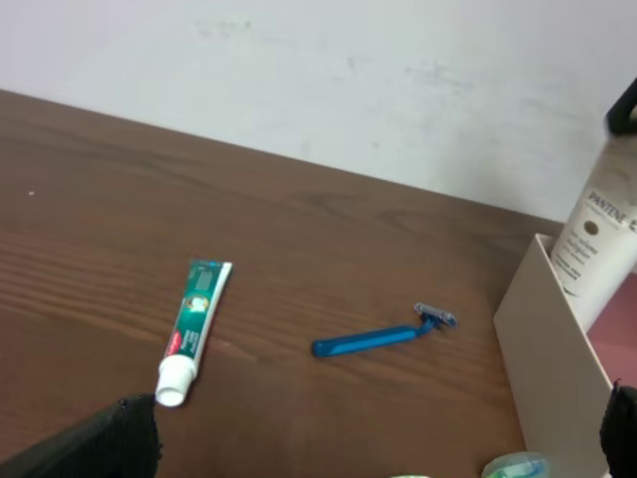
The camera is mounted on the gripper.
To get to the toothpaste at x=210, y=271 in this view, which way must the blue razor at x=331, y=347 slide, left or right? left
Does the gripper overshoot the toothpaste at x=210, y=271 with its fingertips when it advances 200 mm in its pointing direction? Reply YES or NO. NO
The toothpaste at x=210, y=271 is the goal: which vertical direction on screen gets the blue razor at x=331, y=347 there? up
